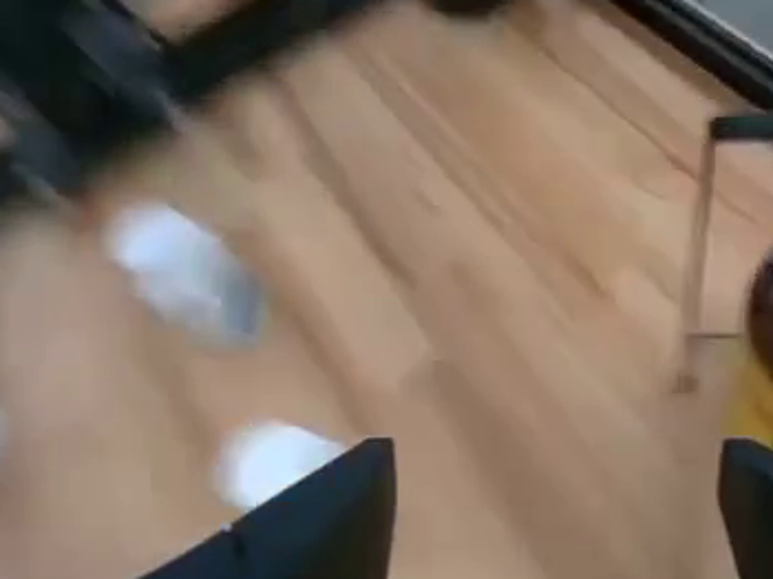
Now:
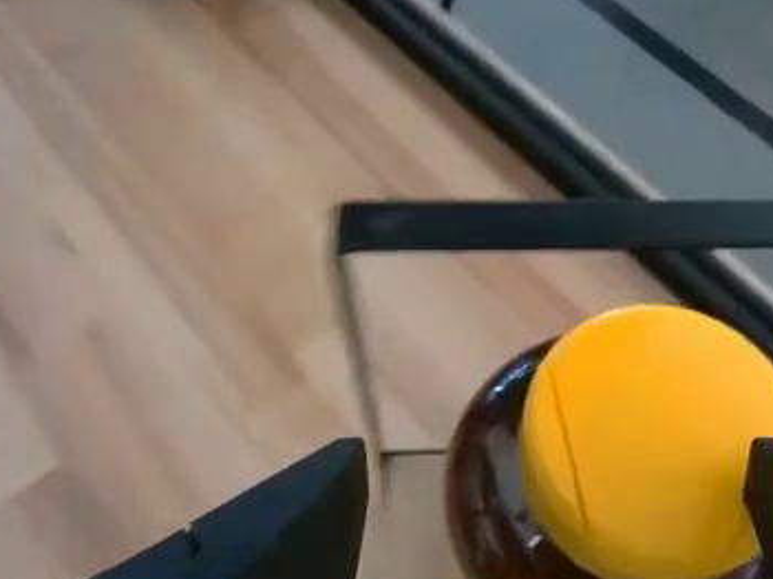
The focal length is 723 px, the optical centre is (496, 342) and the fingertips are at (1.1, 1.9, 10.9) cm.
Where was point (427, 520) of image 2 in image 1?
[724, 384]
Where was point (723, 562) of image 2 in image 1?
out of view
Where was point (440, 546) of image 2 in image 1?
[740, 387]
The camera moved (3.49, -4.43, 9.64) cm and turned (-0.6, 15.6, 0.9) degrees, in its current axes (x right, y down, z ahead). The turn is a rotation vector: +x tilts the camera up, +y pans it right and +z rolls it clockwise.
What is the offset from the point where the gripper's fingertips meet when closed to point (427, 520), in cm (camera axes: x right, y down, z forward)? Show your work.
Match in image 1: (724, 384)
Lens distortion: small
Without the rotation = (724, 384) rotated by (0.6, -15.6, -0.9) degrees = (520, 373)
Disparity in y = 373 - 520 = -147 px
Pixels from centre = 373 - 342 = 31 px
Depth = (focal length * move down - pixels from centre * move ahead) / disparity = (723 * (-4.43) - 31 * 9.64) / (-147) = (-3202.89 - 298.84) / (-147) = -3501.73 / (-147) = 23.8 cm
Right of the camera = (x - centre x) * depth / focal length = (427 - 496) * 23.8 / 723 = -2.3 cm
Down from the camera = (y - centre y) * depth / focal length = (520 - 342) * 23.8 / 723 = 5.9 cm
Offset = (right, down, depth) - fingertips = (-2.3, 5.9, 23.8) - (1.1, 1.9, 10.9) = (-3.4, 4.0, 12.9) cm
Between the fingers? no
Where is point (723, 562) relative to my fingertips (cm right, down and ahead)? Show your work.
Match in image 1: out of view, so can't triangulate
Depth ~ 11.2 cm
Right of the camera = (x - centre x) * depth / focal length = (723 - 496) * 11.2 / 723 = 3.5 cm
Down from the camera = (y - centre y) * depth / focal length = (562 - 342) * 11.2 / 723 = 3.4 cm
Offset = (right, down, depth) - fingertips = (3.5, 3.4, 11.2) - (1.1, 1.9, 10.9) = (2.4, 1.5, 0.3) cm
Between the fingers? maybe
